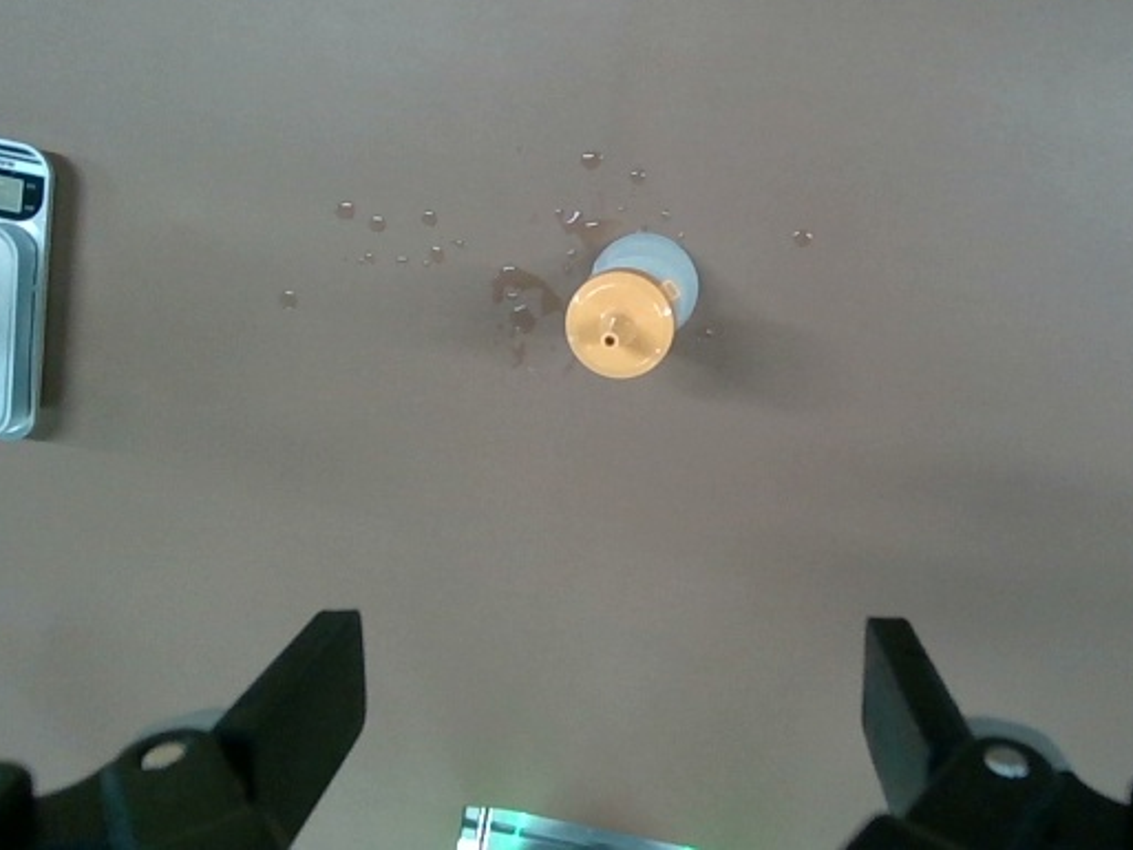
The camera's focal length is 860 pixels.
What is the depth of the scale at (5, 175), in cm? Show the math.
Real size ≈ 19.7 cm
Edge pixels: (8, 142), (8, 438)
Size in the image = 438 - 142 = 296 px
Depth = focal length · real size / size in the image = 860 · 19.7 / 296 = 57.2 cm
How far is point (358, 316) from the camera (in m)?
0.58
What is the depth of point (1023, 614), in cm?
59.9
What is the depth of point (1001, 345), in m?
0.57
